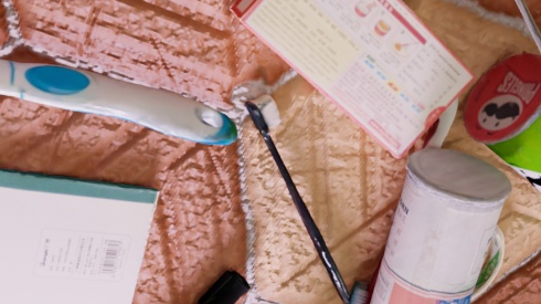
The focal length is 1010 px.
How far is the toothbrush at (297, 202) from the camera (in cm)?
69.6
